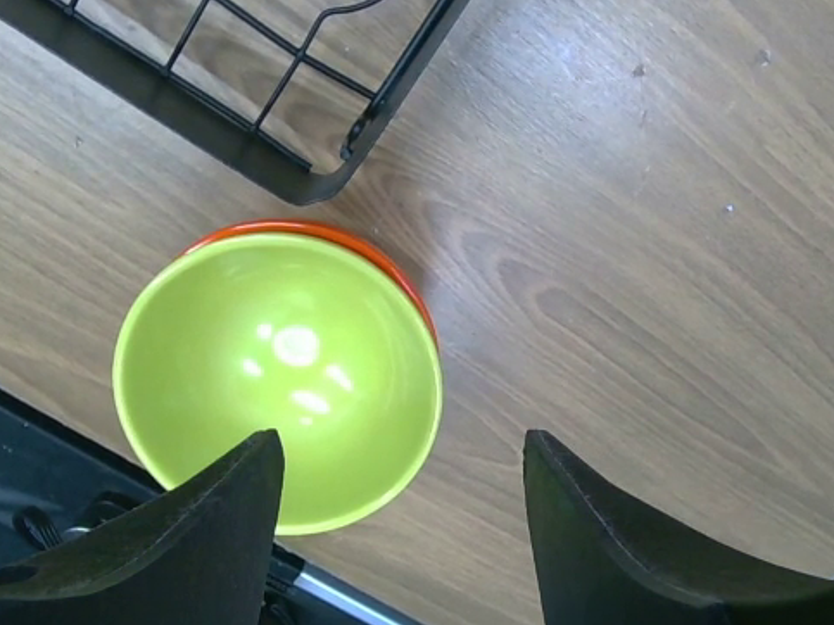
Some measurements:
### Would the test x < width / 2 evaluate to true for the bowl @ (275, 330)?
Yes

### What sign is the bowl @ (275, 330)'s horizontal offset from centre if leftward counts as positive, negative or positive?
Positive

